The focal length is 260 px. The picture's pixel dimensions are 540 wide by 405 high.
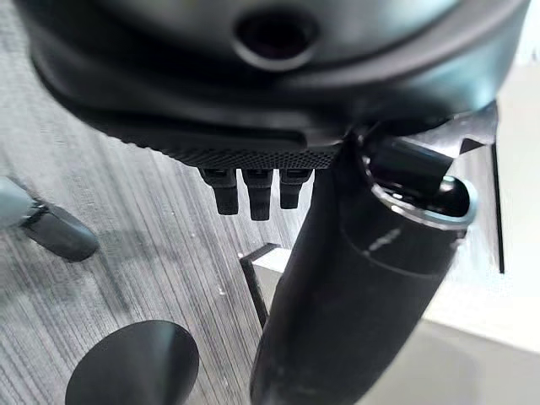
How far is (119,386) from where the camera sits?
19.48 inches

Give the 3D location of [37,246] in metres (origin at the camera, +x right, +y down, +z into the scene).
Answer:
(-0.439, 0.061, 0.463)

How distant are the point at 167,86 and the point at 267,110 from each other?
0.027 m

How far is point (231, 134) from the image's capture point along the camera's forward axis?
0.223 ft

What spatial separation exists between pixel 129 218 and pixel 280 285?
0.555m

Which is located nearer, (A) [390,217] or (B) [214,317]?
(A) [390,217]

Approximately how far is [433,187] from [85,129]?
2.010 ft

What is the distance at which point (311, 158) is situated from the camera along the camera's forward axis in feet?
0.250

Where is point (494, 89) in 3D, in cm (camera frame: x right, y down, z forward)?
(4.8, -2.8, 5.8)

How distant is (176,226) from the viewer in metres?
0.606

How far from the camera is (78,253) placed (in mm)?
481

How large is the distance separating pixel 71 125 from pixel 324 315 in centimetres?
60.0

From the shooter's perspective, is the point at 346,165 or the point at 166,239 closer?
the point at 346,165

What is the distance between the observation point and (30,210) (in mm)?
438

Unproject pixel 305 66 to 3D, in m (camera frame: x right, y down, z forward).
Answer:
(0.006, -0.035, 0.061)

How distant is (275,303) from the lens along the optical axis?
9.8 cm

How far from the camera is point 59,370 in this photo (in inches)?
19.35

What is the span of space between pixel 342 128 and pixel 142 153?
23.11 inches

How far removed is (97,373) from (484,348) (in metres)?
0.646

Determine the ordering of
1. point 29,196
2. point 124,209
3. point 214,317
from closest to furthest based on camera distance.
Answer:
point 29,196
point 124,209
point 214,317

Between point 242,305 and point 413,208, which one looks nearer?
point 413,208

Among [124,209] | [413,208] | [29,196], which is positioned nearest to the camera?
[413,208]

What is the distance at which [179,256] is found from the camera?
24.16 inches
